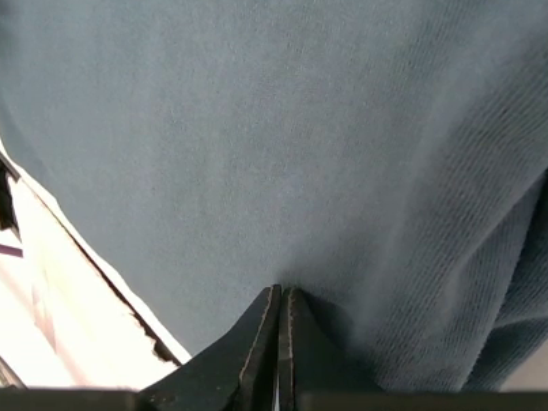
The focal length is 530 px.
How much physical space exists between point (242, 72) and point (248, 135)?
0.61 inches

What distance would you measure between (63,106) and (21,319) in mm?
446

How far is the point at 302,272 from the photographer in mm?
139

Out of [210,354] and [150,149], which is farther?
[150,149]

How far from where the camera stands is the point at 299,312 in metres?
0.12

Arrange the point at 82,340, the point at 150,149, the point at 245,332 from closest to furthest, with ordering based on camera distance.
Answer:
the point at 245,332 → the point at 150,149 → the point at 82,340

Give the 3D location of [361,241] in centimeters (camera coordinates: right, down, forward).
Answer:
(2.0, 0.8, 11.9)

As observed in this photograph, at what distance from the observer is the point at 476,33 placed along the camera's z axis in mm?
80

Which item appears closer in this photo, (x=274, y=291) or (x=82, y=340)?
(x=274, y=291)

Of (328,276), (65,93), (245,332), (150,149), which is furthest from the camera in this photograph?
(65,93)

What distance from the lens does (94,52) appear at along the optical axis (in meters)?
0.18

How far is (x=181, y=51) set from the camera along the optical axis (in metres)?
0.14

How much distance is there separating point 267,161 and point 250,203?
1.6cm

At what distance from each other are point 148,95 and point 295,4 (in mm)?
68

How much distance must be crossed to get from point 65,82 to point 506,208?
0.17m

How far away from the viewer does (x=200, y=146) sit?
0.15m

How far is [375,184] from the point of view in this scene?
0.11 m

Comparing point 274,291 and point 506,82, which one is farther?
point 274,291

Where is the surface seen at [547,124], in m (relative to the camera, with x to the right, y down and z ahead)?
(0.039, -0.011, 0.074)

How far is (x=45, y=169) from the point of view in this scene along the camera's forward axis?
248 mm

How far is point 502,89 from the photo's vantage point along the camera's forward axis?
0.244ft

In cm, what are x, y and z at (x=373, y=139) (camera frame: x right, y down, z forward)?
(2.0, -1.3, 10.6)

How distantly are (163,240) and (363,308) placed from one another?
9.3 cm
